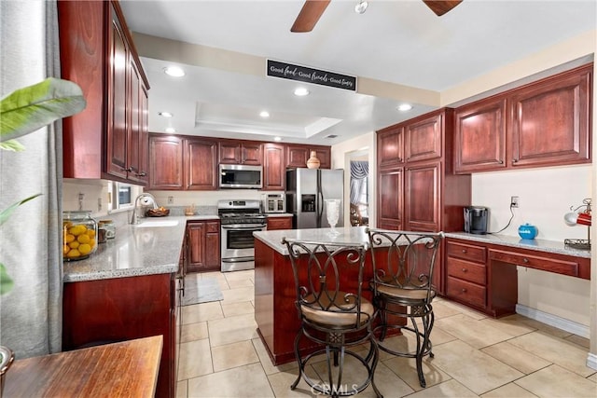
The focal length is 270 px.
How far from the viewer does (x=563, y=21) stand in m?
1.93

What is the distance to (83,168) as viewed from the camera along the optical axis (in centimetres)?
126

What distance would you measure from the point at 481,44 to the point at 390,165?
2.05 m

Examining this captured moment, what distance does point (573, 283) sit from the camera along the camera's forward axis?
2482 millimetres

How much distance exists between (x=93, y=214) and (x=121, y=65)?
4.59ft

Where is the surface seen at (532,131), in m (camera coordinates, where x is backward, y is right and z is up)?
(-2.49, 2.17, 0.62)

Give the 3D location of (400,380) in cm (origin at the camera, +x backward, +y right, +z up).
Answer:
(-183, 70, -124)

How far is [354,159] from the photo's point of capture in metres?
7.63

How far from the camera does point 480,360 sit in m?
2.05

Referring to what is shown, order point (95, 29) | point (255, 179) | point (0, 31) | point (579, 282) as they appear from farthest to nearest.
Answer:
point (255, 179) → point (579, 282) → point (95, 29) → point (0, 31)

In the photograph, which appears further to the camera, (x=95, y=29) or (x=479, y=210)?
(x=479, y=210)

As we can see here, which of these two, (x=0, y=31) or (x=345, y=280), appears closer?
(x=0, y=31)

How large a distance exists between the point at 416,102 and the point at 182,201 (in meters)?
4.11

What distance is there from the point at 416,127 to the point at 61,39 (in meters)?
3.60

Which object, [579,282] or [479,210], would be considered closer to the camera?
[579,282]

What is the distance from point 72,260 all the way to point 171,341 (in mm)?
673

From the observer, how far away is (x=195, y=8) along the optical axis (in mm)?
1762

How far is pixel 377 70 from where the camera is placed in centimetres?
262

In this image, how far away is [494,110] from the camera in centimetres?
280

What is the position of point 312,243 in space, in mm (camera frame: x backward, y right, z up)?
(-1479, 75, -247)

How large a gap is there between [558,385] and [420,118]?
290 centimetres

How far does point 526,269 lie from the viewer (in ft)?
9.21

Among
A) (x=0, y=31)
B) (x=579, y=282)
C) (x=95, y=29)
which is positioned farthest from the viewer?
(x=579, y=282)
